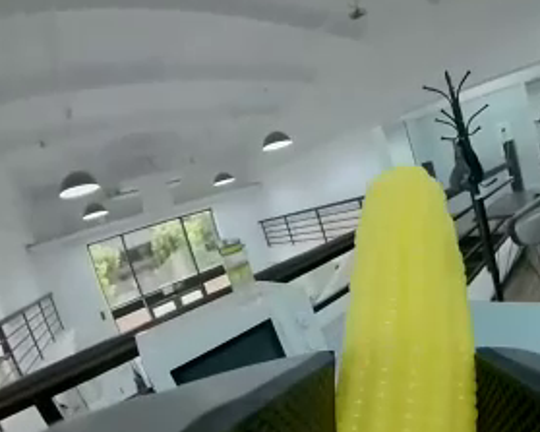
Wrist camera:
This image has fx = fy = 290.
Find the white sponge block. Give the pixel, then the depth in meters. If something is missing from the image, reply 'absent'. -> absent
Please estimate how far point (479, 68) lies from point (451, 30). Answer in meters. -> 0.71
